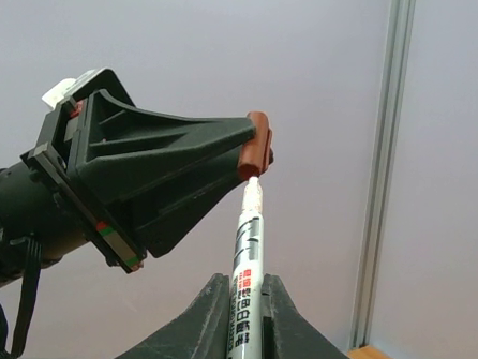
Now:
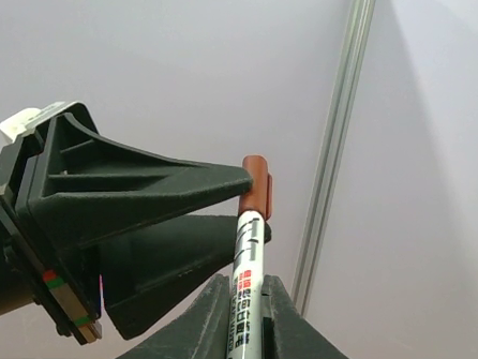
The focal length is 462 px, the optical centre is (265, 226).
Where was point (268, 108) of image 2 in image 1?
[320, 44]
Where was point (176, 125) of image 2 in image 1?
[228, 74]
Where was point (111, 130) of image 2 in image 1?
[168, 86]
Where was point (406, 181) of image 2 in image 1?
[475, 101]
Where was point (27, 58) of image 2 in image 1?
[82, 28]
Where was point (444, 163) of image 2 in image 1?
out of view
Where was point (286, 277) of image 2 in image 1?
[356, 214]
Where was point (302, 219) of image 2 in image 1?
[368, 154]
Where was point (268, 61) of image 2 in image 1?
out of view
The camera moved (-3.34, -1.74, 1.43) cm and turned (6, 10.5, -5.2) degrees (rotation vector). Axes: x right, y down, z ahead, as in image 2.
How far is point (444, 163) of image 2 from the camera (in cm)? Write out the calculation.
Same point in image 1: out of view, so can't triangulate
Estimated depth ≈ 75.5 cm
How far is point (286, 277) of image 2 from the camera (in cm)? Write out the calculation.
Same point in image 1: (356, 214)
Lens distortion: small
Corrected for the turn = (356, 214) rotated by (-6, -10.5, 5.2) degrees = (269, 267)
Shift in x = 269 − 286 = -17 px
Pixels from centre = 269 − 265 = 4 px
Depth = (focal length × move right − pixels from centre × move ahead) / shift = (462 × (-3.34) − 4 × 1.43) / (-17) = (-1543.08 − 5.72) / (-17) = -1548.8 / (-17) = 91.1 cm
